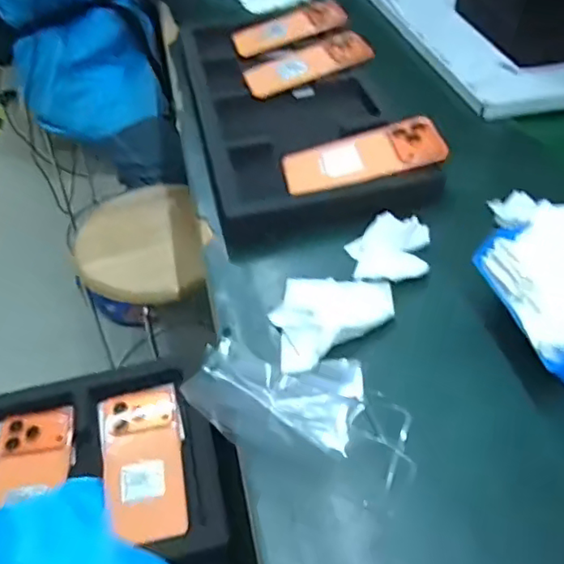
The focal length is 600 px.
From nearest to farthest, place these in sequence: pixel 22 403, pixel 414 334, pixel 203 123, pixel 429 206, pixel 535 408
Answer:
pixel 535 408 < pixel 414 334 < pixel 429 206 < pixel 22 403 < pixel 203 123

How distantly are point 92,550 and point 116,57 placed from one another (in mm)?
1125

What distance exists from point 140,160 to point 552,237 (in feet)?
3.193

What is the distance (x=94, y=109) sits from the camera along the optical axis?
1231mm

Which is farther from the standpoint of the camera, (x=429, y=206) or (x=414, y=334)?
(x=429, y=206)

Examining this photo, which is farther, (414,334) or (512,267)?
(414,334)

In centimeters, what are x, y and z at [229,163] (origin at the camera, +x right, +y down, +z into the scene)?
(-5.5, -12.6, 63.5)

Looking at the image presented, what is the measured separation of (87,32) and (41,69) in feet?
0.380

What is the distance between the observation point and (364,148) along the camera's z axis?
2.034 feet

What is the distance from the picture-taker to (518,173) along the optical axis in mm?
602

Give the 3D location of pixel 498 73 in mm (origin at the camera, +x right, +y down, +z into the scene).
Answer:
(263, -253, 726)

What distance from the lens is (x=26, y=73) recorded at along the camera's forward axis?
116.7 centimetres

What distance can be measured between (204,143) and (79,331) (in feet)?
5.612

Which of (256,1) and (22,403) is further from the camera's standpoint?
(256,1)

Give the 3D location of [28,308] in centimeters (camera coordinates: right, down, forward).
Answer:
(-91.3, 9.5, 215.7)

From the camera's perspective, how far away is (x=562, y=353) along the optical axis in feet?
1.325

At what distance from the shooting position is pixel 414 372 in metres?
0.482

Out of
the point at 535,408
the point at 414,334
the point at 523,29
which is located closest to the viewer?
the point at 535,408

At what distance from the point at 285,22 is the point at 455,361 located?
1.914 feet

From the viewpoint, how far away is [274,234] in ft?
1.916

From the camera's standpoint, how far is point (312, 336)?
18.20 inches

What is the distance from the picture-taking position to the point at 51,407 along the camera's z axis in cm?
64.1

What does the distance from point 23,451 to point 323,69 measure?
56.0 centimetres
